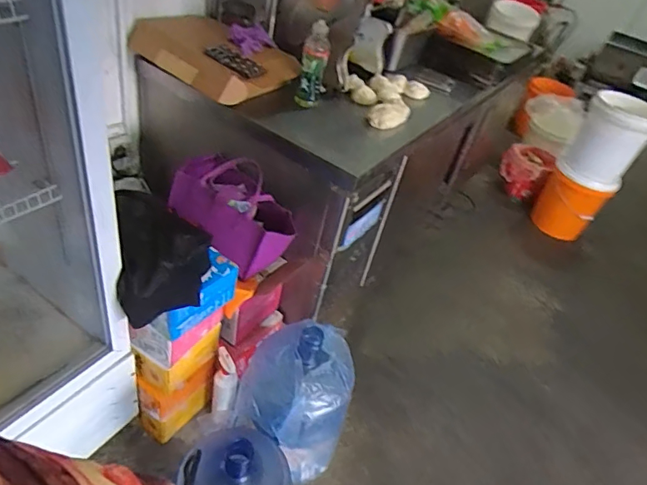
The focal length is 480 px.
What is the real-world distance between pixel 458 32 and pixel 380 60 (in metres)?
0.426

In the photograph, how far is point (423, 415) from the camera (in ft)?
5.552

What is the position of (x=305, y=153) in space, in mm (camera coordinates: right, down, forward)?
(-49, -239, 1298)

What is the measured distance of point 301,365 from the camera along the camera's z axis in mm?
1187

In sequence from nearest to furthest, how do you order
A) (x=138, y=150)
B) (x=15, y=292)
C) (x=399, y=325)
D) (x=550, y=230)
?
(x=15, y=292) → (x=138, y=150) → (x=399, y=325) → (x=550, y=230)

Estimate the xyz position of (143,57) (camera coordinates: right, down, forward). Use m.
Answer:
(-0.520, -0.535, 1.400)

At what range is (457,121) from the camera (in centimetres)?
178.1

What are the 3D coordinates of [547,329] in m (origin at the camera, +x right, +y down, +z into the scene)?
(0.983, 0.380, 2.125)

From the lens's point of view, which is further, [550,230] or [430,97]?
[550,230]

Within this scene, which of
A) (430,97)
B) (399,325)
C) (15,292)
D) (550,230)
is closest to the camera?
(15,292)

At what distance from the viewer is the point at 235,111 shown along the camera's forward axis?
4.349 ft

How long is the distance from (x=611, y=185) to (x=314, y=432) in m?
2.071

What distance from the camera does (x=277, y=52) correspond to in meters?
1.465

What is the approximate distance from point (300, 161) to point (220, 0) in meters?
0.745

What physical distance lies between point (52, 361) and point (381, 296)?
1234mm

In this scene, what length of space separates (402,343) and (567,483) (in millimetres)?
701

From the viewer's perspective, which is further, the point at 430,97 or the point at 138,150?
the point at 430,97

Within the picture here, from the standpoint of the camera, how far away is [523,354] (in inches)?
78.32

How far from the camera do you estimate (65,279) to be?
1307mm

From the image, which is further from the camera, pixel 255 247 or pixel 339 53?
pixel 339 53

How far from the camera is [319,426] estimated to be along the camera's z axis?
4.043ft

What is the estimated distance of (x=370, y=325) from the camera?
1.896 m

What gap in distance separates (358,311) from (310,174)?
77.7 centimetres
